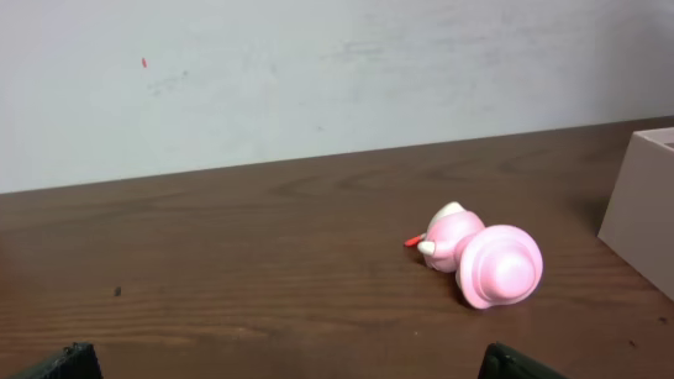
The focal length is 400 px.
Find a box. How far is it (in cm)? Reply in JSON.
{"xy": [637, 230], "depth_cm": 32.1}
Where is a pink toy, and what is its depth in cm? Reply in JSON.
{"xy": [494, 257], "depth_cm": 29.3}
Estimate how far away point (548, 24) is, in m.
0.505
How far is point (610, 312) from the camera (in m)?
0.298
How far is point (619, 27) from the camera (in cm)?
50.5
